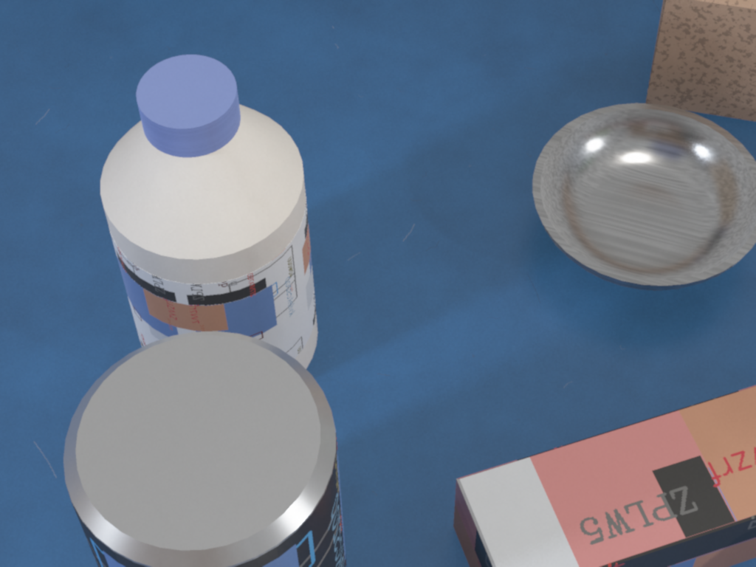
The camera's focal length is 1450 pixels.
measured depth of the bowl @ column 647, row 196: 57 centimetres.
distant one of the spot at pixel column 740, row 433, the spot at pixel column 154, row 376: The spot at pixel column 740, row 433.
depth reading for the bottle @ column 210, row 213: 44 centimetres.
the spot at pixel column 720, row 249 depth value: 55 centimetres.
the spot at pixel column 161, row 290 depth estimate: 47 centimetres.
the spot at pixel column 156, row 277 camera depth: 46 centimetres.
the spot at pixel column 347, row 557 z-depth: 49 centimetres.
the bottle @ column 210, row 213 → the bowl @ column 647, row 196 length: 20 centimetres.
